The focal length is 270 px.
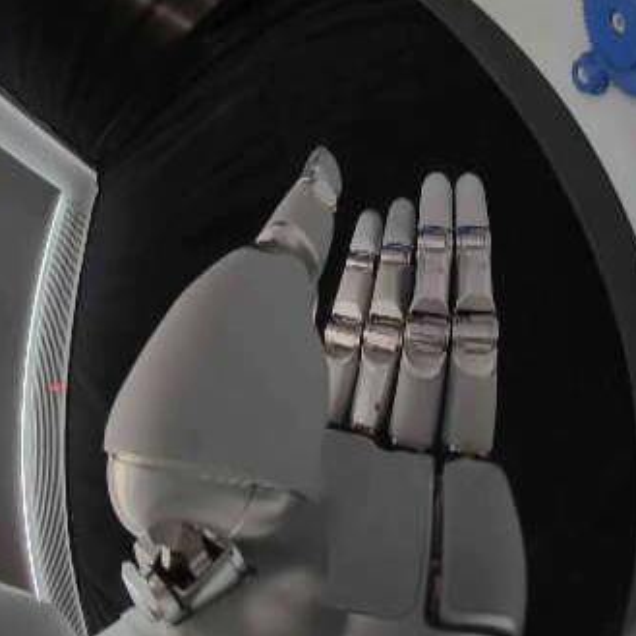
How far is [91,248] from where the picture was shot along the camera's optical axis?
1001 mm

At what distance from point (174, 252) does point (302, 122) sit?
0.54m

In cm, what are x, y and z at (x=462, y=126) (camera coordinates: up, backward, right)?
(37.7, -54.5, 38.3)

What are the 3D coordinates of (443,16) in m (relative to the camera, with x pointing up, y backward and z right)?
(0.274, -0.205, 0.158)

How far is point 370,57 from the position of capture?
64.9 cm

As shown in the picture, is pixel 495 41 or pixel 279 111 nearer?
pixel 495 41

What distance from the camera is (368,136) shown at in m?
0.62

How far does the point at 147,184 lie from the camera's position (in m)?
0.90

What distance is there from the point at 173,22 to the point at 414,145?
3.397 ft

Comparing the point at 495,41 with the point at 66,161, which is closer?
the point at 495,41

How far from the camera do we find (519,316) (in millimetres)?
422

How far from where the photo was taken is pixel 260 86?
0.77 meters

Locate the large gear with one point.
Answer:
[629, 10]

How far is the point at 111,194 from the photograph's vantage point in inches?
39.65

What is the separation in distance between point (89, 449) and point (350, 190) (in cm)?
130.9

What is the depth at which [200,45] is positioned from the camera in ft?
2.61

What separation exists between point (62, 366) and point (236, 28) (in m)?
1.53
